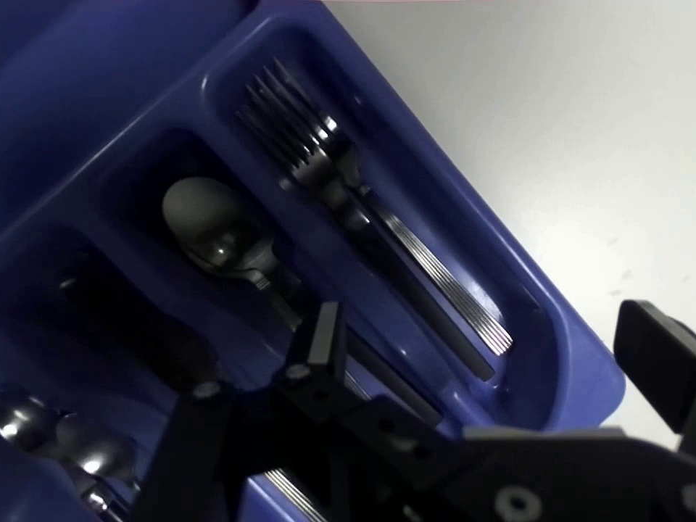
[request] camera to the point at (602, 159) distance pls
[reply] 27.7 centimeters.
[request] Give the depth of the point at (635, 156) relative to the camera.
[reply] 27.7 centimeters.
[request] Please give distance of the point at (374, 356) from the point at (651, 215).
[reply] 18.3 centimeters.
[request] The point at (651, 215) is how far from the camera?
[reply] 28.1 centimeters.
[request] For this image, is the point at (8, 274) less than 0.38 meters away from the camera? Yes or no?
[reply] Yes.
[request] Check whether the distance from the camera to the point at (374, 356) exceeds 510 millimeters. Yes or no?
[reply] No.
